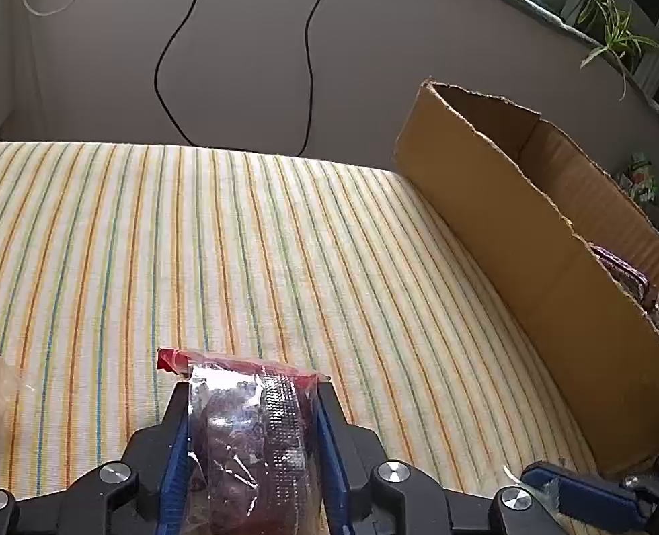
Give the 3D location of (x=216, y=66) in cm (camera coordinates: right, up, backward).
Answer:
(-13.0, 25.0, -45.3)

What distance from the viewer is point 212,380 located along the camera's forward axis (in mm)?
94

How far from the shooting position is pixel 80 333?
0.392 feet

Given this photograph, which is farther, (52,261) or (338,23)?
(338,23)

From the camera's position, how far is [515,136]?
0.329 metres

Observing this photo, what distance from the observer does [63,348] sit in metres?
0.113

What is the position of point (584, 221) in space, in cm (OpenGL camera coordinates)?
(22.3, 4.1, -30.8)

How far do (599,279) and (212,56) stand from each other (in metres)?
0.463

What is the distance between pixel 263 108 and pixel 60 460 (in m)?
0.507

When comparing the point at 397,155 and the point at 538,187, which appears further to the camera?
the point at 538,187

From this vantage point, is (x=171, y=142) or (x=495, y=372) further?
(x=171, y=142)

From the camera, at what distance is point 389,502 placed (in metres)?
0.073

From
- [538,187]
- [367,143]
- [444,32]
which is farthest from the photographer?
[367,143]

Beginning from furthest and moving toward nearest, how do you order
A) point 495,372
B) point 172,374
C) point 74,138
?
point 74,138 → point 495,372 → point 172,374

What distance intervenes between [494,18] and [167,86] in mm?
475

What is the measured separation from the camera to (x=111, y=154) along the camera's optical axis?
19.0 centimetres

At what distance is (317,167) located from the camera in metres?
0.243

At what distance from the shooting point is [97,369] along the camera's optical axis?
11.4 centimetres

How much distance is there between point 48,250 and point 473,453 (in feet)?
0.611

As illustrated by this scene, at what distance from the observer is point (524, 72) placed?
0.577 metres

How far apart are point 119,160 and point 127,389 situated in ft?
0.423

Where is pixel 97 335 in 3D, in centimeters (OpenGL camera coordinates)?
(-7.7, -2.3, -12.2)

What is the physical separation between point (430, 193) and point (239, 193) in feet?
0.403
